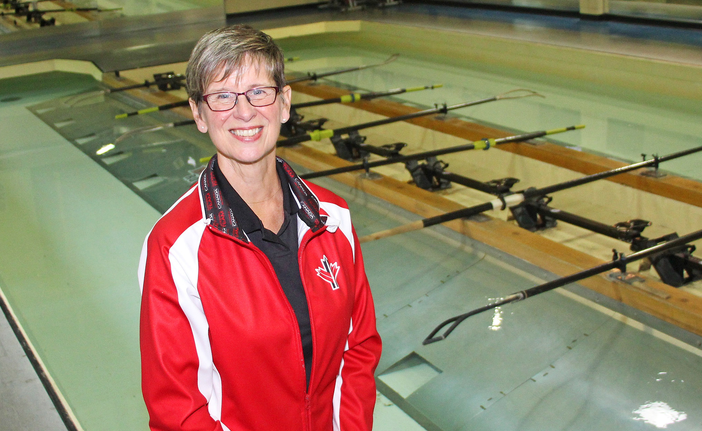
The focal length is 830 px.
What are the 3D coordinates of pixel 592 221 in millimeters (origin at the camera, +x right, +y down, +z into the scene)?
(1105, 27, 3745)

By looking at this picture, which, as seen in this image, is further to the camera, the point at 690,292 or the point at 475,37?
the point at 475,37

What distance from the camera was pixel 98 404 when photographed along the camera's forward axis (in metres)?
2.97

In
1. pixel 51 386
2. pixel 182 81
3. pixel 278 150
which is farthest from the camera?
pixel 182 81

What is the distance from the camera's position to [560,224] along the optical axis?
433cm

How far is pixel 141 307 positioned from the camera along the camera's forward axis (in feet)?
4.06

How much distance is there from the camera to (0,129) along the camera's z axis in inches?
304

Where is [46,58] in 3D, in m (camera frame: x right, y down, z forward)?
(-3.57, -1.84, 10.20)

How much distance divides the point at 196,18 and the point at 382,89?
213 inches

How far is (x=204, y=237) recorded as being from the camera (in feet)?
4.15

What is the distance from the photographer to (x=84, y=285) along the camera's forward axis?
4058 millimetres

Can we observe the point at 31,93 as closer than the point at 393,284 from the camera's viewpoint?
No

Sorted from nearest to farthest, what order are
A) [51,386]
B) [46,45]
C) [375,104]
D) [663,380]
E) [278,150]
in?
[51,386] → [663,380] → [278,150] → [375,104] → [46,45]

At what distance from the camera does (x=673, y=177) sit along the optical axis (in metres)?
4.20

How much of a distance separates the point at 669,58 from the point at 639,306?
4256 mm

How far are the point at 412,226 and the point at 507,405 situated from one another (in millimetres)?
989

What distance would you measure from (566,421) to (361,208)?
7.17 ft

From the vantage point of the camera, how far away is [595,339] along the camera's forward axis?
2.87 m

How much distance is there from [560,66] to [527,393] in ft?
18.1

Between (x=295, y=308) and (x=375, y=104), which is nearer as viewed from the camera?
(x=295, y=308)

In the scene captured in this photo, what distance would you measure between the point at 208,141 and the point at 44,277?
7.96ft

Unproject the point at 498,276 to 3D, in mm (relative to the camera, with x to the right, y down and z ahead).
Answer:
(618, 256, 3434)

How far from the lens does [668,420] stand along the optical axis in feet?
7.98
